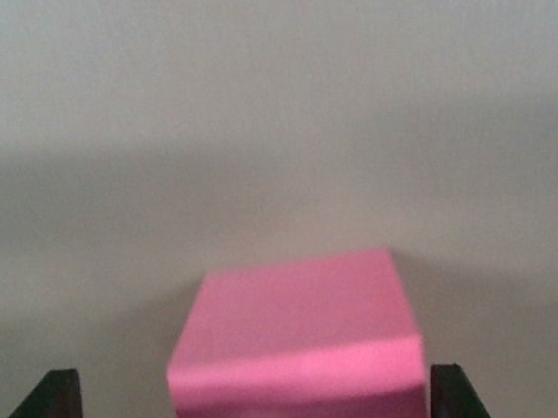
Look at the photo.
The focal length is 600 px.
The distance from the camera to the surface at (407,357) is 13.9 centimeters.
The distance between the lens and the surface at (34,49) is 17.9 centimeters.
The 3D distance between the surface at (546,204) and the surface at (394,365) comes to 8.5 centimeters.
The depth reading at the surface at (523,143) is 18.3 centimeters.
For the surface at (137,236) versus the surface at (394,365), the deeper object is the surface at (137,236).
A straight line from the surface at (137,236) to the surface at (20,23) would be 7.5 centimeters long.
